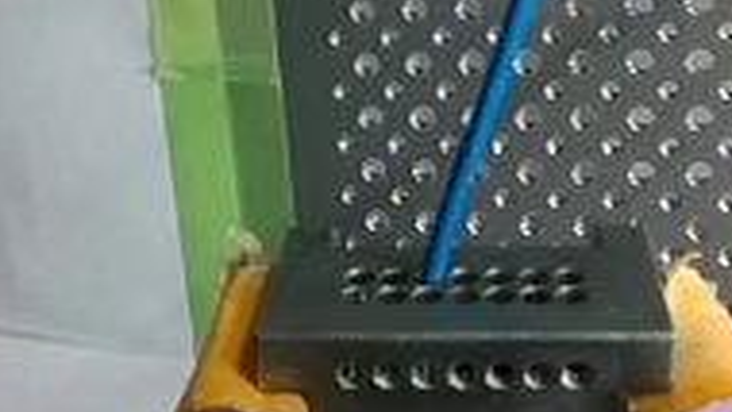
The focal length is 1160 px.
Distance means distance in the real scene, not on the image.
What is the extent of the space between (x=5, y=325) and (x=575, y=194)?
10.24 inches

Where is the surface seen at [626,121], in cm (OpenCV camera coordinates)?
(9.1, -3.0, 40.1)

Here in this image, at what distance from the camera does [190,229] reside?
1.541 ft

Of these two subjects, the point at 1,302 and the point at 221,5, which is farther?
the point at 1,302

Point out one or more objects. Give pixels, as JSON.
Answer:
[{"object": "grey connector", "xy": [464, 302]}]

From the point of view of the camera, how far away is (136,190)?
474 millimetres

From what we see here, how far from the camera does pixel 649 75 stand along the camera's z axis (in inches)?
15.46

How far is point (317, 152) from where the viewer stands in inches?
17.41

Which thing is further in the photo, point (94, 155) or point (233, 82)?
point (94, 155)

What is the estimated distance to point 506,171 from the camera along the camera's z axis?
0.419 meters

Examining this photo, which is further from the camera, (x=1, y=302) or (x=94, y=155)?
(x=1, y=302)

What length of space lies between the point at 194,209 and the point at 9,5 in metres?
0.109

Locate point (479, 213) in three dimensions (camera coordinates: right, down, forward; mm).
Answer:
(42, 3, 428)

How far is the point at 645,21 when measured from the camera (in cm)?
38.8

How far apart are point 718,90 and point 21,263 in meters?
0.298

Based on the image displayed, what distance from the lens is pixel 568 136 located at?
16.08 inches

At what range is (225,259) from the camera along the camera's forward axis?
1.521 ft
